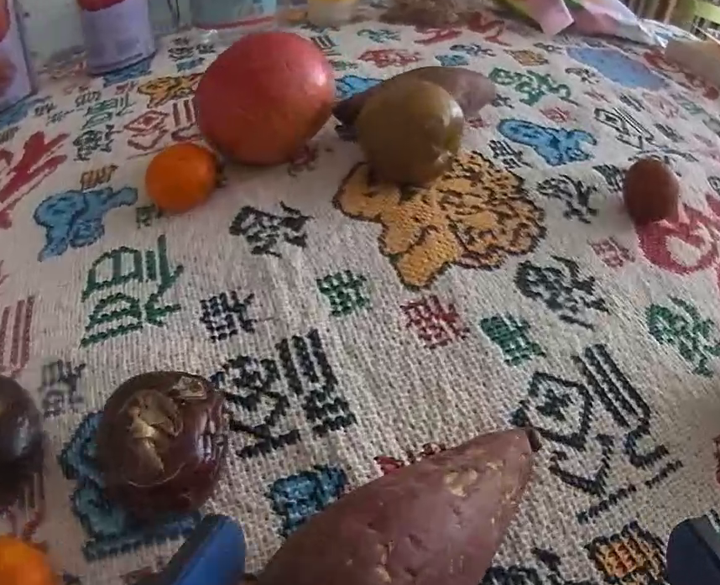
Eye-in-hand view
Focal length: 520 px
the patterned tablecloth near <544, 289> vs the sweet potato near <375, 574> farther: The patterned tablecloth.
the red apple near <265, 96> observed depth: 8.6 inches.
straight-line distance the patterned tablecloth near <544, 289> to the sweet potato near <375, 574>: 5.5 inches.
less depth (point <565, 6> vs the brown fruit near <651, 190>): The brown fruit near <651, 190>.
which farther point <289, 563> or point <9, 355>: Point <9, 355>.
